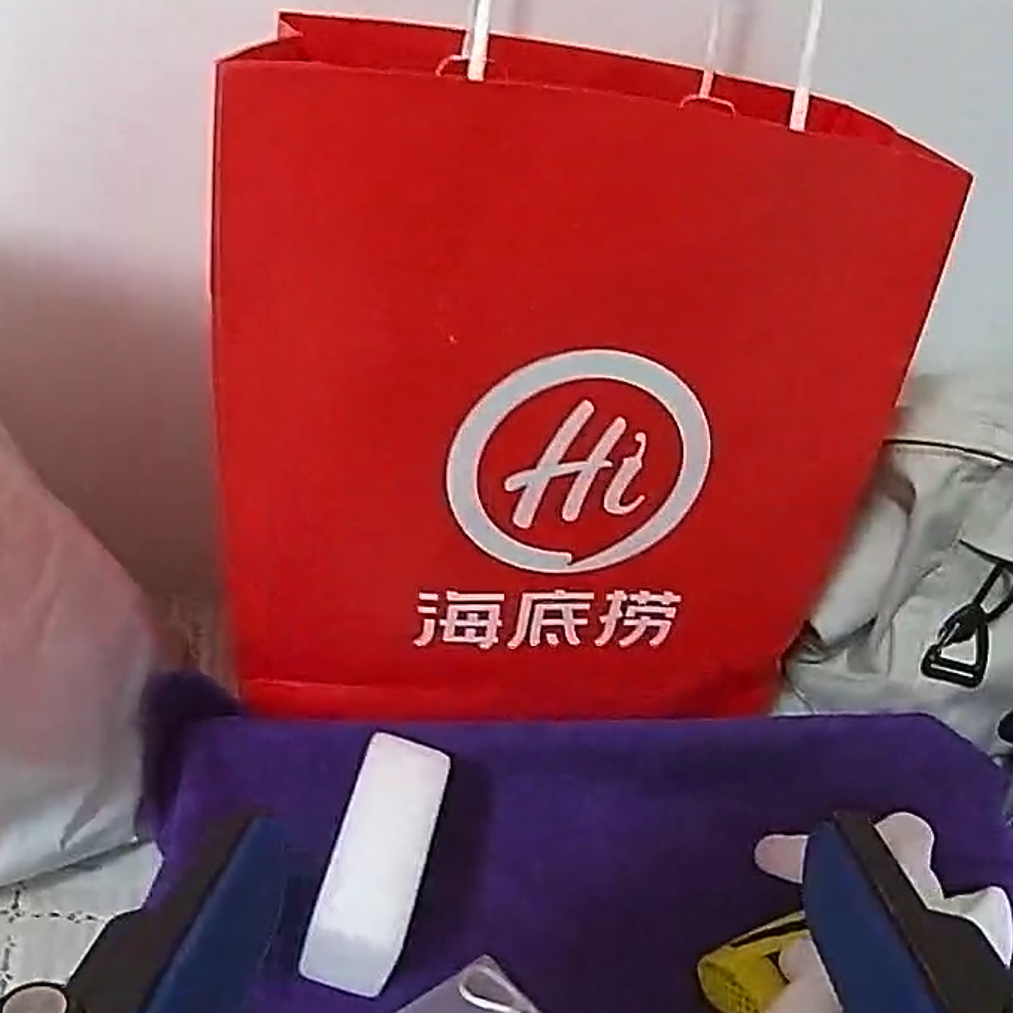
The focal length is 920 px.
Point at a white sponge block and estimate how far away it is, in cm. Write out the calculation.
Pixel: (381, 866)
Edges: (332, 853), (422, 879)
Size in pixels = sqrt((422 - 332)^2 + (879 - 853)^2) = 94 px
True size ≈ 3.0 cm
Distance = focal length * true size / size in pixels = 920 * 3.0 / 94 = 29.4 cm
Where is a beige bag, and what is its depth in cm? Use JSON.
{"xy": [963, 567], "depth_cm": 38.3}
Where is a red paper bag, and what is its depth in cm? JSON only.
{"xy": [560, 418], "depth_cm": 27.4}
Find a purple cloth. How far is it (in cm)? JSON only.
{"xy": [604, 866], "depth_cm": 35.3}
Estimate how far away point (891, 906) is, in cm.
9.0
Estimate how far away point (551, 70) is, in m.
0.297
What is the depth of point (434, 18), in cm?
28.7
